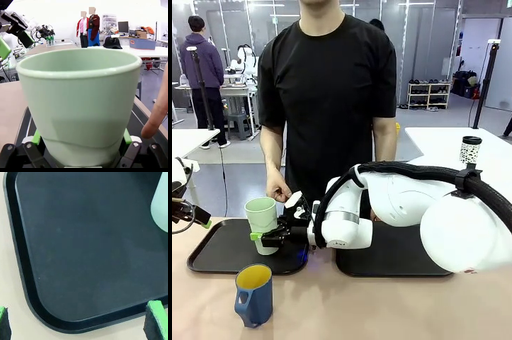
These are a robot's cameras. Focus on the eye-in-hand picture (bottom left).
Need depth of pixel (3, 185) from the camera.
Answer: 314 mm.
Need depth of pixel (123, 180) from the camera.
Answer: 327 mm.
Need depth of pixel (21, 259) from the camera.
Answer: 297 mm.
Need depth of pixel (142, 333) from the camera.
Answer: 295 mm.
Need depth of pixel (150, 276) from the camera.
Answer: 303 mm.
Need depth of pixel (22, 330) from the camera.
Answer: 296 mm.
